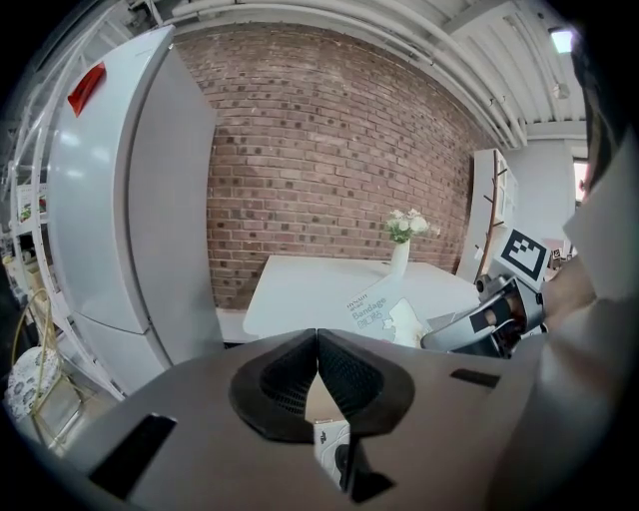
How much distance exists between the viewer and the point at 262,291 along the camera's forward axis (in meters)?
0.449

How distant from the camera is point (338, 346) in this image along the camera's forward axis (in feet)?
0.256

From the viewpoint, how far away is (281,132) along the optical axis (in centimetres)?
62.4

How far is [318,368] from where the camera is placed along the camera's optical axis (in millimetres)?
98

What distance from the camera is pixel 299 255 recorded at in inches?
32.77

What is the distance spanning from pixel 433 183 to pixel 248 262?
1.455m

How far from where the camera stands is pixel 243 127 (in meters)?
0.570

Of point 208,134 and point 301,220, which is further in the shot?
point 301,220

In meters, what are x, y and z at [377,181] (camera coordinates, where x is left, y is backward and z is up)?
(-0.364, -0.837, 0.461)

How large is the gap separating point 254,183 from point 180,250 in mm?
451

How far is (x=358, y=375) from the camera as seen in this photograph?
6.4 cm

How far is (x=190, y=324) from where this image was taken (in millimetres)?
469

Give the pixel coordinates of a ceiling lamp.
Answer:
[562,37]

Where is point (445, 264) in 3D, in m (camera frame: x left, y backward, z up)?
(-1.306, -1.278, -0.095)

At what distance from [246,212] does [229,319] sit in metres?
0.682

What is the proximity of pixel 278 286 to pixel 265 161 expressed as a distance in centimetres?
60.7

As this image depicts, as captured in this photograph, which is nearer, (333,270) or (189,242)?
(189,242)

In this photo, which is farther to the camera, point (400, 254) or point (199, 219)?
point (400, 254)
